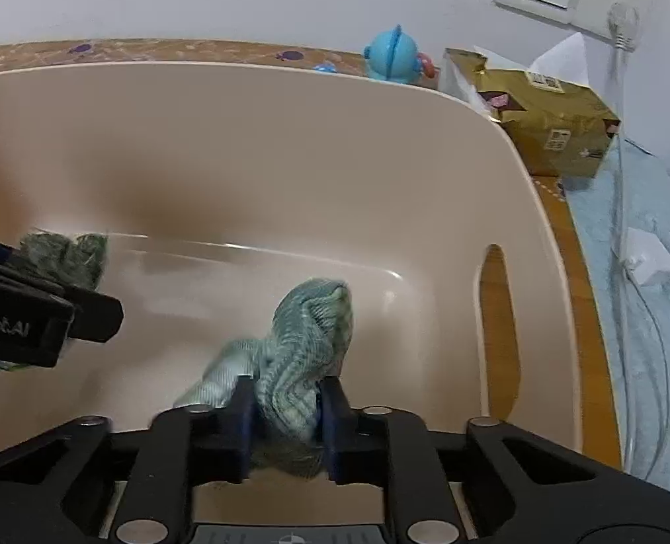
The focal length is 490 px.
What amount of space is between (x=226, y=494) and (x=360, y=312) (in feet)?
0.406

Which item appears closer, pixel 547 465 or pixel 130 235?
pixel 547 465

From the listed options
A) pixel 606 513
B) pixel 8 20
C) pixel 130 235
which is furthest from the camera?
pixel 8 20

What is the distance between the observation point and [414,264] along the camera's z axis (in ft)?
0.908

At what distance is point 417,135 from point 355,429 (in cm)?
16.9

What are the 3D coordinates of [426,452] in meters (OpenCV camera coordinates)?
(0.016, 0.031, 0.081)

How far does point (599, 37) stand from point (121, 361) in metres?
0.537

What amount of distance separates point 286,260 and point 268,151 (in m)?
0.070

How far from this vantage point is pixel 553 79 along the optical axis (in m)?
0.361

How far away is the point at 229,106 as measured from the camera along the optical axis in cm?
23.0

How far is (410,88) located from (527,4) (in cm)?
32.5

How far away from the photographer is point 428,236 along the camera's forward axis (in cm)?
26.1

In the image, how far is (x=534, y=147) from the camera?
35.7cm

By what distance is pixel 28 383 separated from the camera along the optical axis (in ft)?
0.732

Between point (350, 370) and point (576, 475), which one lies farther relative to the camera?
point (350, 370)

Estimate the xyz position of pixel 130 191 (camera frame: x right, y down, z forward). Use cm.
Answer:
(-12.0, -4.8, 27.2)

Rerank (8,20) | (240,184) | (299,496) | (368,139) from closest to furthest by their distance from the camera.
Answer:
(299,496) < (368,139) < (240,184) < (8,20)

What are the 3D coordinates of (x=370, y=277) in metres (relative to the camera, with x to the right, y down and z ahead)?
(0.020, 0.003, 0.287)

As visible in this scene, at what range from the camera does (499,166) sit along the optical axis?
20.0 cm

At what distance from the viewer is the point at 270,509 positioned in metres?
0.196

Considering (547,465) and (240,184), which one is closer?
(547,465)

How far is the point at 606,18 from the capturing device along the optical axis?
0.413 metres

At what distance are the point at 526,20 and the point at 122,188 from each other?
42.7 cm
